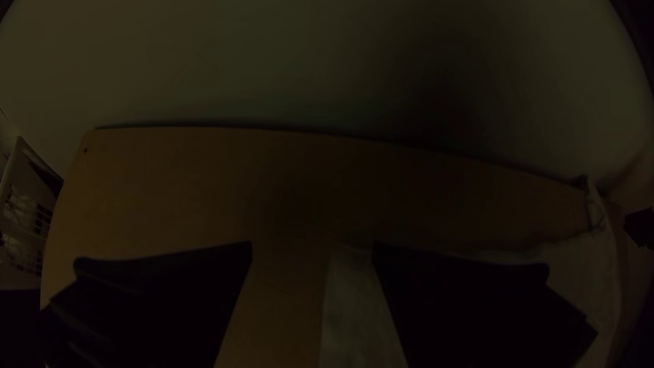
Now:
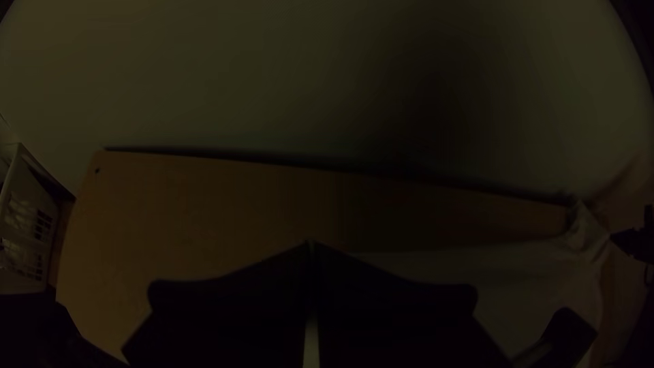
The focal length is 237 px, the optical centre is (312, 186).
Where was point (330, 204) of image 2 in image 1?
[336, 172]
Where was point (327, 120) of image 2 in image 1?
[330, 75]
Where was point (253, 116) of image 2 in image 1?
[246, 74]
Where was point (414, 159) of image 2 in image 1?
[430, 125]
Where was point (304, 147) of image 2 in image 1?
[306, 111]
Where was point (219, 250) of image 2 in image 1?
[204, 227]
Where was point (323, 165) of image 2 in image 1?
[328, 132]
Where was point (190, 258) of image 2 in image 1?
[171, 237]
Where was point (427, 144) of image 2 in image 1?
[444, 106]
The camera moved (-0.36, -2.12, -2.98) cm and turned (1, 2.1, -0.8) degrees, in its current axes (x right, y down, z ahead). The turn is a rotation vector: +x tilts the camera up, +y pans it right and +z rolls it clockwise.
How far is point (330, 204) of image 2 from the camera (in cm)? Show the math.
In image 1: (336, 172)
Lens distortion: small
Without the rotation = (336, 172) rotated by (-1, -2.1, 0.8) degrees = (327, 176)
Shift in y = 176 - 204 = -28 px
Pixels from centre = 176 - 186 = -10 px
Depth = (focal length · move down - pixels from centre · move ahead) / shift = (237 · (-2.12) - (-10) · (-2.98)) / (-28) = (-502.44 - 29.8) / (-28) = -532.24 / (-28) = 19.0 cm
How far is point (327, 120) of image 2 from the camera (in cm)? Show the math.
In image 1: (330, 75)
Lens distortion: too large to triangulate
Depth ≈ 17.8 cm
